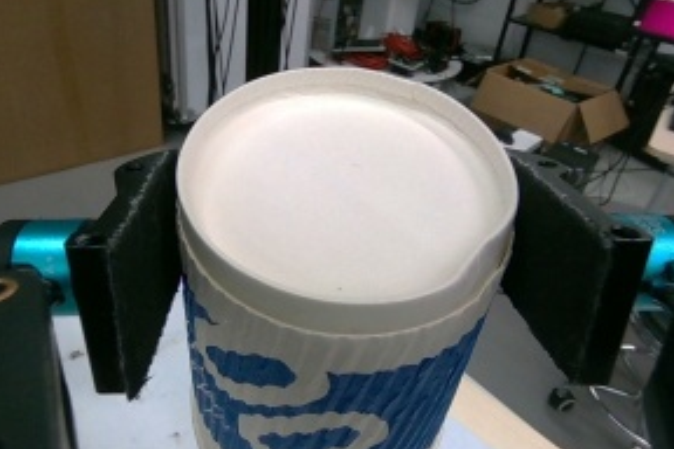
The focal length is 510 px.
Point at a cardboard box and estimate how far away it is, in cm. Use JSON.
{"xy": [511, 101], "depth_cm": 250.7}
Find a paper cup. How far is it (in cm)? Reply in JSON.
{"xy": [347, 232], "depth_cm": 8.6}
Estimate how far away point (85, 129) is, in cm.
207.6
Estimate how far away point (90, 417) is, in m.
0.54
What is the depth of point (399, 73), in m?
2.92
